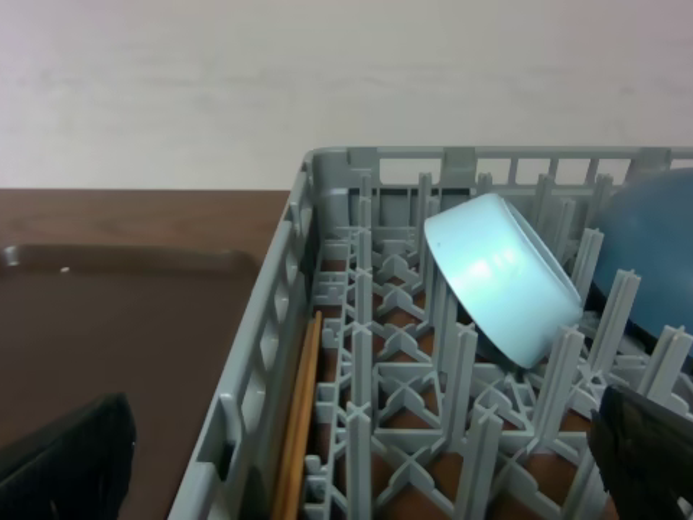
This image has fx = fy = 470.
Query: Give the depth of the spot at pixel (x=542, y=210) relative to the camera.
Result: 423 mm
Query: how far away is the spot at pixel (x=410, y=103) from the camera in this shot
Result: 545 mm
Query: Measure how much further back the spot at pixel (x=344, y=38) is relative to the spot at pixel (x=673, y=189).
Result: 181 mm
Query: Please tell me the depth of the spot at pixel (x=75, y=184) as seen from the camera.
Result: 636 mm
Query: Tell me the distance between the camera and the spot at pixel (x=329, y=26).
Result: 512 mm
Query: Give me the range from the camera to the spot at pixel (x=425, y=142).
Result: 568 mm
